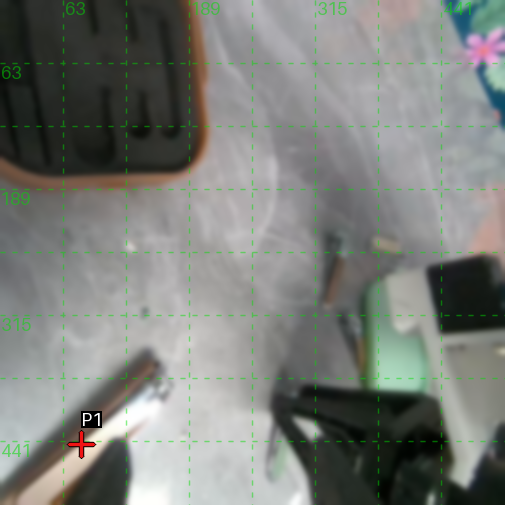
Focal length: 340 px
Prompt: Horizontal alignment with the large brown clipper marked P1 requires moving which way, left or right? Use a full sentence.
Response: For alignment with the large brown clipper marked P1, the direction of travel is left.

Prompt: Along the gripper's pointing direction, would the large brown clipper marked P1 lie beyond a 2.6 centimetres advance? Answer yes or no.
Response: yes

